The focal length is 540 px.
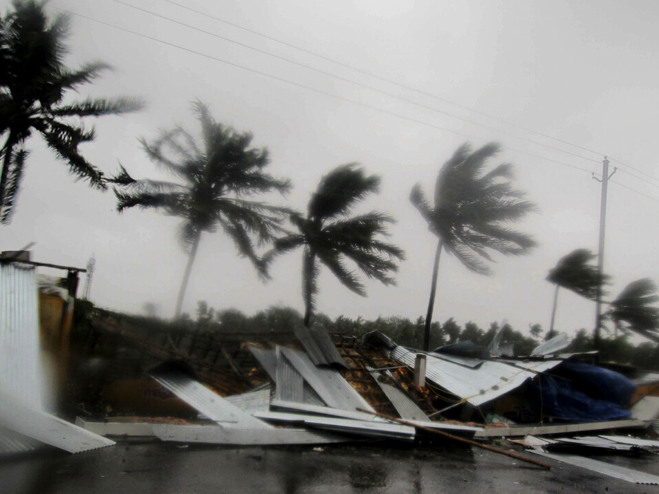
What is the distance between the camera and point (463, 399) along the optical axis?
1166 cm

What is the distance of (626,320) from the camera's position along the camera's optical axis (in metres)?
24.3

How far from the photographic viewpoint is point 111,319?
31.1 ft

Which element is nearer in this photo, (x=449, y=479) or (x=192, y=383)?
(x=449, y=479)

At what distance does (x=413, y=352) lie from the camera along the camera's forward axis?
45.9 feet

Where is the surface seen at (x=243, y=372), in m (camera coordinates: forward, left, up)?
(10.64, 1.70, -2.47)

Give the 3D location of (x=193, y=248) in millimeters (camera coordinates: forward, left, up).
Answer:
(12986, 3298, -32)

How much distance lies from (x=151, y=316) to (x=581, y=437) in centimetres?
910

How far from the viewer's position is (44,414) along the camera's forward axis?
20.4 feet

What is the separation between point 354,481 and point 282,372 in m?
4.24

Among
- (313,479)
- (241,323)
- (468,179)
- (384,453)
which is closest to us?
(313,479)

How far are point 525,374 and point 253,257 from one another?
23.7 ft

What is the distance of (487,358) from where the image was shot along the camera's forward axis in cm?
1459

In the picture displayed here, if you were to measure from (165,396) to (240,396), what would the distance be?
126 centimetres

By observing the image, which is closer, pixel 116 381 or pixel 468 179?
pixel 116 381

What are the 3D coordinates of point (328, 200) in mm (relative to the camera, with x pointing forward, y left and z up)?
(14860, 20, 1285)

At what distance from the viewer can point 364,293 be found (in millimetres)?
14578

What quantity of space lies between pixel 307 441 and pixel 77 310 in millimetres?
4641

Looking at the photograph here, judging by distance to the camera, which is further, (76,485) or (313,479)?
(313,479)

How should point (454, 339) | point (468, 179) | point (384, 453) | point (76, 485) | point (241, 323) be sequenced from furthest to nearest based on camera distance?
point (454, 339)
point (468, 179)
point (241, 323)
point (384, 453)
point (76, 485)

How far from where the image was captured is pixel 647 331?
80.8ft

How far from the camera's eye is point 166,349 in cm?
949

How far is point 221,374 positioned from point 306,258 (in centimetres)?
536
